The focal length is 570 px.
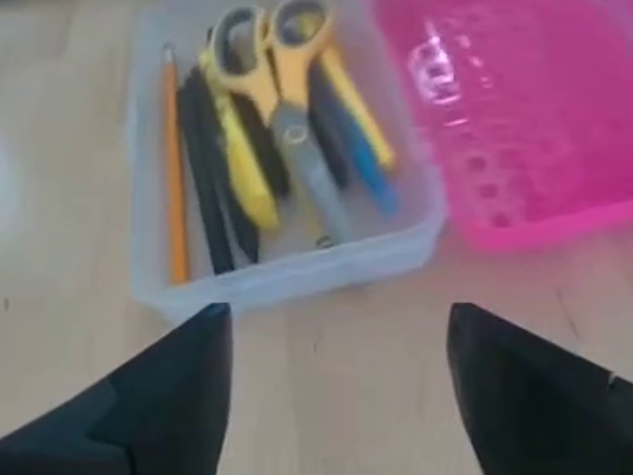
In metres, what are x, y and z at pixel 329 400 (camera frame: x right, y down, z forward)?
(0.005, 0.062, 0.216)

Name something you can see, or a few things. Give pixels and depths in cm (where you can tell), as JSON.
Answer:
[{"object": "orange pencil", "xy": [171, 160], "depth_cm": 29.6}, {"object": "lid", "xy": [581, 83], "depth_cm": 28.1}, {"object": "tray", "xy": [283, 257]}]

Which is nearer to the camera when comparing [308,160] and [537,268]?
[537,268]

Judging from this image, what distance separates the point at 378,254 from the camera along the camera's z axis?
22.2cm

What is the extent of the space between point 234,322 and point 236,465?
59 mm

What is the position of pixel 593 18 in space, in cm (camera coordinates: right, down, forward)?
(14.8, -11.7, 30.4)

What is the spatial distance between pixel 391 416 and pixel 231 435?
0.061 m

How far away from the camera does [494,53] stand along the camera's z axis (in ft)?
0.995

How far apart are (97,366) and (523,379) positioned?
20.3cm

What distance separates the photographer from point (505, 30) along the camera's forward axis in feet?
1.022

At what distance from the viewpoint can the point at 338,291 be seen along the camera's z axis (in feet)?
0.793

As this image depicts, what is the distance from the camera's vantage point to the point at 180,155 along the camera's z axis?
0.300 metres

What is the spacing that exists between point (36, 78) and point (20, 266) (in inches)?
6.08

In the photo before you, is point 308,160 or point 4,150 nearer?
point 308,160

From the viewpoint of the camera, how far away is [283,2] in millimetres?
322

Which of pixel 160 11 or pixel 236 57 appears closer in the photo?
pixel 236 57

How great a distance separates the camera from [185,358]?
77 millimetres

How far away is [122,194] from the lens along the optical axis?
0.294m
